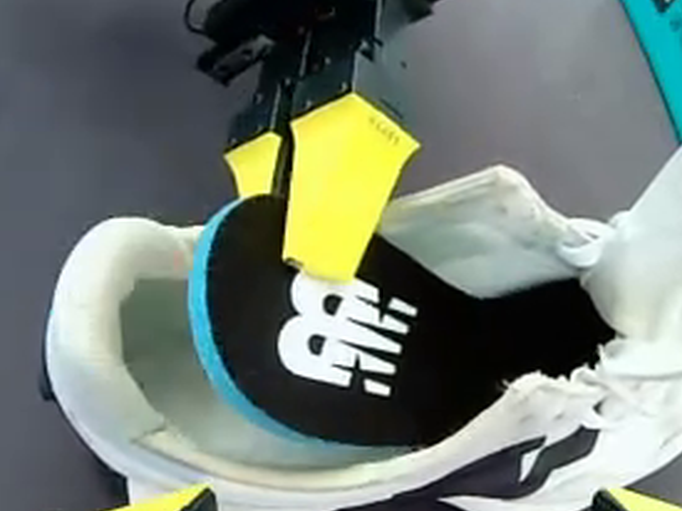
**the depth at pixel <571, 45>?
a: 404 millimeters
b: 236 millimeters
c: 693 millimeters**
a

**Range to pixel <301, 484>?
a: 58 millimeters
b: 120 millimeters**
b

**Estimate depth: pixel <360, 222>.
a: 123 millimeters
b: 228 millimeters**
a

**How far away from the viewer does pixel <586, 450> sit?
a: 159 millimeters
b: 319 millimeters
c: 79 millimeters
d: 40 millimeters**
a

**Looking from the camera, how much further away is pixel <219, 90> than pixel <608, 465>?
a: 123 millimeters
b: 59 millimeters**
a

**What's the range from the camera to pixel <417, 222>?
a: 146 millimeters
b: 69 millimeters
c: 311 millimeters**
a

